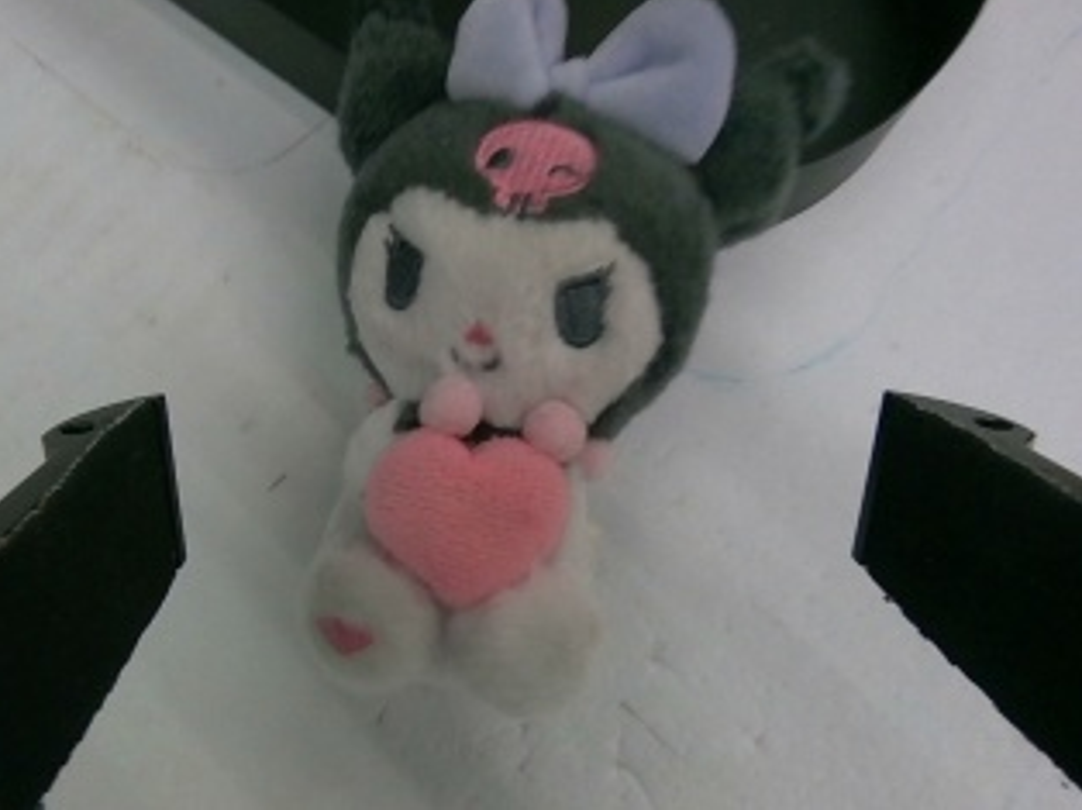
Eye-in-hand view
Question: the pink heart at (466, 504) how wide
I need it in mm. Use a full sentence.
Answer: A grasp on the pink heart at (466, 504) requires a jaw opening of about 26 mm.

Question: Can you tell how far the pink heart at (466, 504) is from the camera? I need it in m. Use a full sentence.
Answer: Looking through the camera, the pink heart at (466, 504) is about 0.107 m away.

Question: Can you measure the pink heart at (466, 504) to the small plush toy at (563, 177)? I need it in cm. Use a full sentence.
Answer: A straight line from the pink heart at (466, 504) to the small plush toy at (563, 177) would be 5.1 cm long.

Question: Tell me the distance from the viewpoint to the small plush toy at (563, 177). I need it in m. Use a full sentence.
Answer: The small plush toy at (563, 177) is at a depth of 0.113 m.

